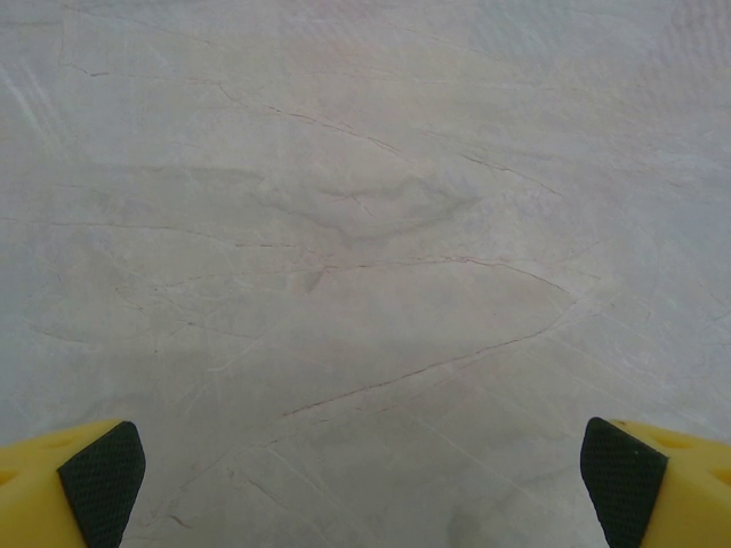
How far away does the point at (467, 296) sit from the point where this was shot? Its depth is about 17.4 centimeters.
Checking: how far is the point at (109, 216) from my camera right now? About 18.6 centimeters from the camera.
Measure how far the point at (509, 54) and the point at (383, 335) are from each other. Looks like 21.7 centimeters.
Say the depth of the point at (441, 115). The point at (441, 115) sits about 23.9 centimeters away.
